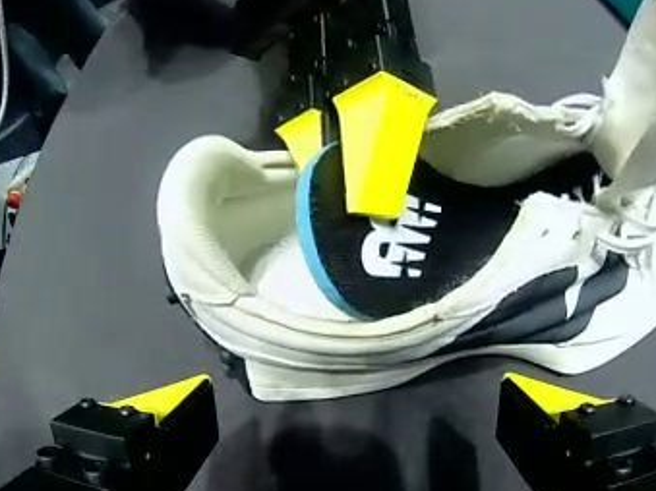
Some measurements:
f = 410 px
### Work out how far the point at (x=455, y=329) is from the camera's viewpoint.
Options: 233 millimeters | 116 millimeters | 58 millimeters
116 millimeters

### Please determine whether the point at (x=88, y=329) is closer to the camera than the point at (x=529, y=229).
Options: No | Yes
No

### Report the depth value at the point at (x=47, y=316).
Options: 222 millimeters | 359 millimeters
222 millimeters

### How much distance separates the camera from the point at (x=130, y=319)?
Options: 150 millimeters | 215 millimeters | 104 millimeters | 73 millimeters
215 millimeters

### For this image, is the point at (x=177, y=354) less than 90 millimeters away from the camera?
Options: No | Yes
No

